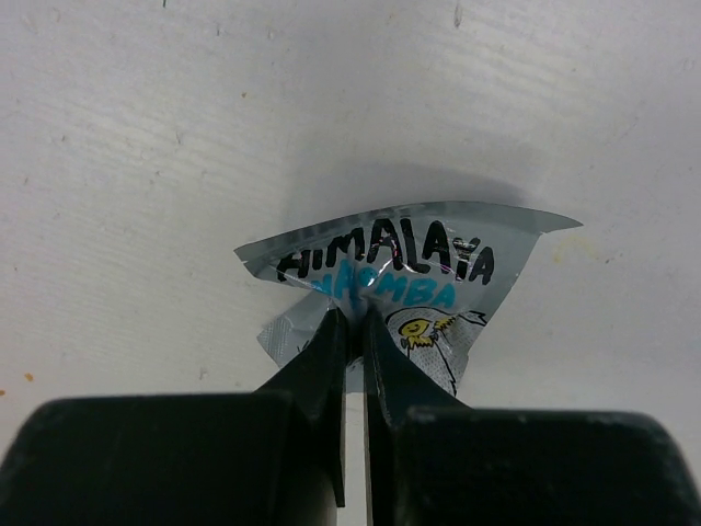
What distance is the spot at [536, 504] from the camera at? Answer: approx. 29 mm
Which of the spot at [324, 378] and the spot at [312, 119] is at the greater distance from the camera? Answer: the spot at [312, 119]
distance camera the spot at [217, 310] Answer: approx. 165 mm
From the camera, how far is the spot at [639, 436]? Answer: approx. 32 mm
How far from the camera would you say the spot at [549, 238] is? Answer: approx. 145 mm
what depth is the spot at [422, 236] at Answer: approx. 134 mm
